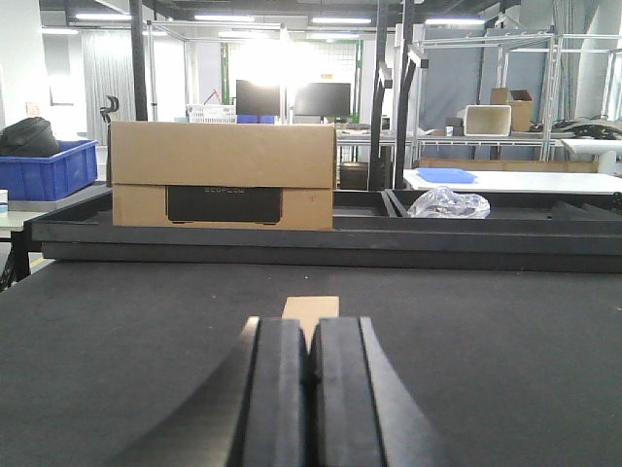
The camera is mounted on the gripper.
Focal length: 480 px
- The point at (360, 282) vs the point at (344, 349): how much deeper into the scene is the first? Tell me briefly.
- About 33.3 inches.
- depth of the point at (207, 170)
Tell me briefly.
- 39.5 inches, roughly.
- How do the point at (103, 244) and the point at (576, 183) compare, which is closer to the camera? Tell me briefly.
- The point at (103, 244), I think.
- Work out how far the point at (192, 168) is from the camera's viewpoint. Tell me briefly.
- About 39.5 inches.
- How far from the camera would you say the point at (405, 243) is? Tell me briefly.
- Somewhere near 39.9 inches.
